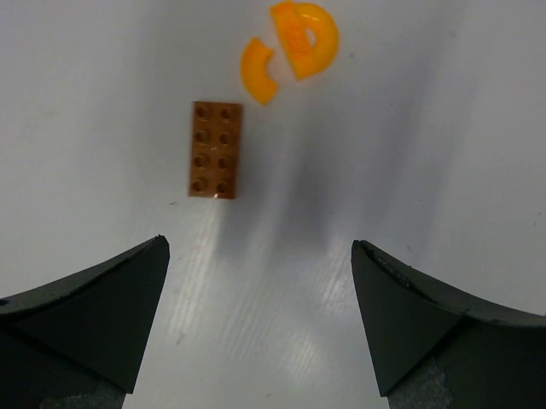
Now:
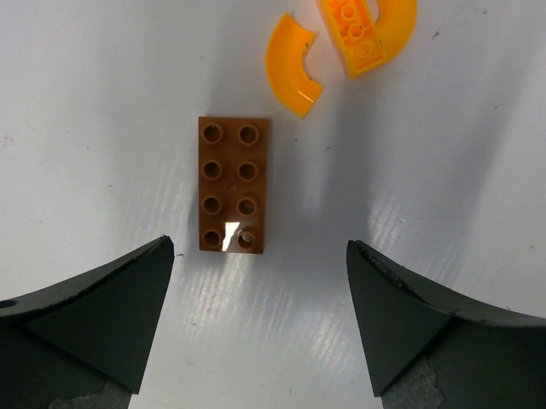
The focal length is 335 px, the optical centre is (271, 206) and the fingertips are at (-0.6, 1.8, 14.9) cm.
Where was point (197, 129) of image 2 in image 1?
[191, 110]
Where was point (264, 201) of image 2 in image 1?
[236, 159]
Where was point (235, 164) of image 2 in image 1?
[217, 134]
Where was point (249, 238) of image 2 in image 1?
[224, 185]
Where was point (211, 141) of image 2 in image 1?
[200, 117]
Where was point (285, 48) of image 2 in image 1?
[253, 59]
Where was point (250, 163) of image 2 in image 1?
[227, 133]
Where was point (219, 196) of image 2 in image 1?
[204, 155]
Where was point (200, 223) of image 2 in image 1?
[191, 174]
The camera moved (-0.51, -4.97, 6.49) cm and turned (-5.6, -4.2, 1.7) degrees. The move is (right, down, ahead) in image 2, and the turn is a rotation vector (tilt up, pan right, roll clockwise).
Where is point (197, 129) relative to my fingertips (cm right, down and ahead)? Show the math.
Same point in image 1: (191, 110)
Lens distortion: small
With the camera's turn undone = (191, 110) rotated by (5.6, 4.2, -1.7) degrees = (211, 77)
Parallax in y = 77 − 129 = -52 px
Pixels from centre = 77 − 206 = -129 px
Depth = (focal length × move down − pixels from centre × move ahead) ÷ parallax = (335 × (-4.97) − (-129) × 6.49) ÷ (-52) = (-1664.95 − (-837.21)) ÷ (-52) = -827.74 ÷ (-52) = 15.9 cm
Right of the camera = (x − centre x) × depth ÷ focal length = (197 − 271) × 15.9 ÷ 335 = -3.5 cm
Down from the camera = (y − centre y) × depth ÷ focal length = (129 − 206) × 15.9 ÷ 335 = -3.7 cm
From the fingertips = (right, down, depth) − fingertips = (-3.5, -3.7, 15.9) − (-0.6, 1.8, 14.9) = (-2.9, -5.5, 1.0) cm
Between the fingers? no
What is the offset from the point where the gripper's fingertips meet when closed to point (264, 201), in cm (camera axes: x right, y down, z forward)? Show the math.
Same point in image 1: (236, 159)
Lens distortion: small
With the camera's turn undone = (236, 159) rotated by (5.6, 4.2, -1.7) degrees = (258, 126)
Parallax in y = 126 − 201 = -75 px
Pixels from centre = 126 − 206 = -80 px
Depth = (focal length × move down − pixels from centre × move ahead) ÷ parallax = (335 × (-4.97) − (-80) × 6.49) ÷ (-75) = (-1664.95 − (-519.2)) ÷ (-75) = -1145.75 ÷ (-75) = 15.3 cm
Right of the camera = (x − centre x) × depth ÷ focal length = (264 − 271) × 15.3 ÷ 335 = -0.3 cm
Down from the camera = (y − centre y) × depth ÷ focal length = (201 − 206) × 15.3 ÷ 335 = -0.2 cm
From the fingertips = (right, down, depth) − fingertips = (-0.3, -0.2, 15.3) − (-0.6, 1.8, 14.9) = (0.3, -2.0, 0.4) cm
Between the fingers? no
